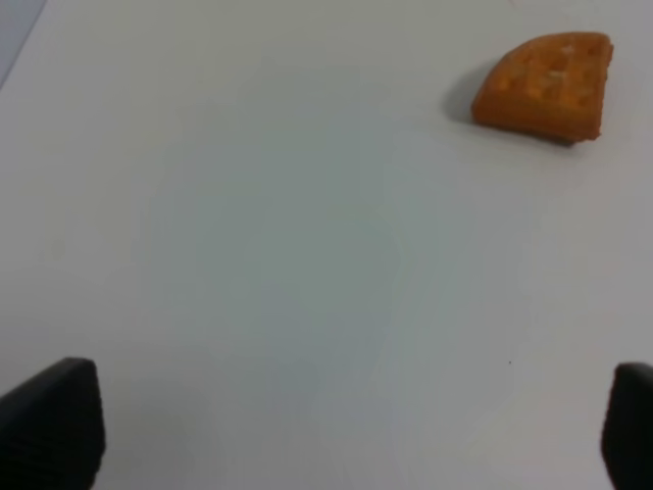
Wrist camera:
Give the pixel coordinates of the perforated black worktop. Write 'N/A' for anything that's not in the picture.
N/A

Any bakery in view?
yes

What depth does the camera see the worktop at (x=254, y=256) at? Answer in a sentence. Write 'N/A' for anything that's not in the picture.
Its depth is about 0.410 metres.

